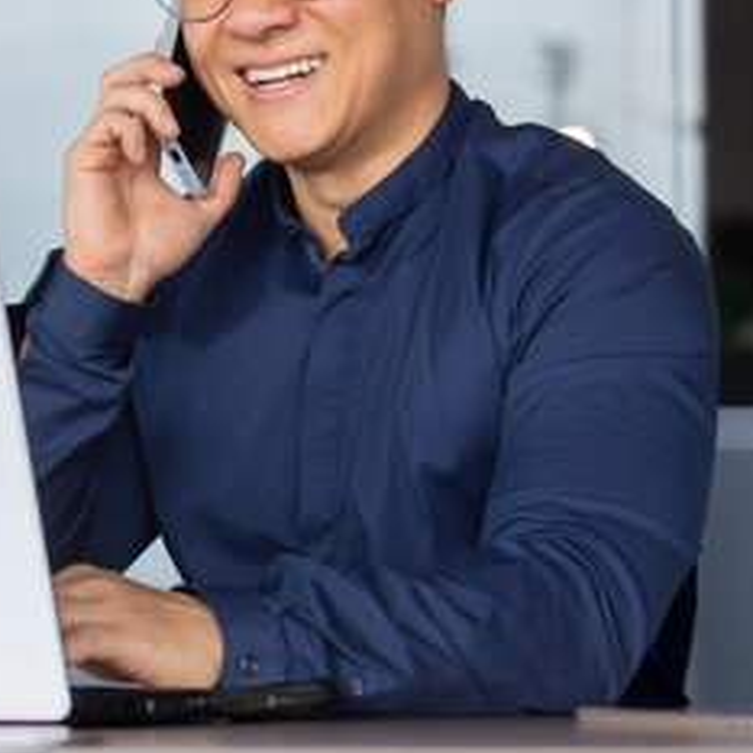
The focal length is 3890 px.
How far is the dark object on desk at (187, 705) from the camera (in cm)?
195.8
